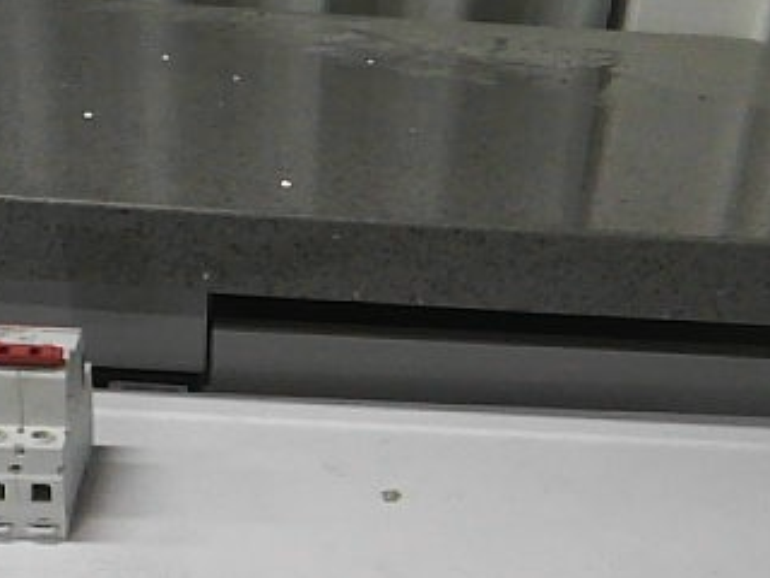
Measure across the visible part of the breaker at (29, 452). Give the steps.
Real size ≈ 8.2 cm
Endpoints: (25, 537), (35, 328)
Size in pixels = √((35 - 25)² + (537 - 328)²) = 209 px
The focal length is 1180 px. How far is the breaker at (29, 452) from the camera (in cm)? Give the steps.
Distance = focal length × real size / size in pixels = 1180 × 8.2 / 209 = 46.3 cm
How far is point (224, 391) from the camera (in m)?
0.59
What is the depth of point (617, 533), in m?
0.50
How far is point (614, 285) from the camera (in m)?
0.56
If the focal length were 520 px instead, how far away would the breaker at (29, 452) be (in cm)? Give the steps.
Distance = focal length × real size / size in pixels = 520 × 8.2 / 209 = 20.4 cm
